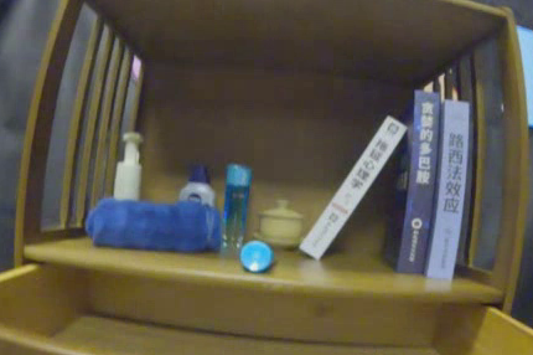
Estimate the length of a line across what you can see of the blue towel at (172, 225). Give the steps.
True span: about 16.8 cm
Opposite edges: (86, 222), (221, 228)
Apparent span = sqrt((221 - 86)^2 + (228 - 222)^2) = 135 px
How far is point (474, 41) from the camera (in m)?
0.464
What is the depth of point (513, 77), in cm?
38.3
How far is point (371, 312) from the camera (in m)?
0.491
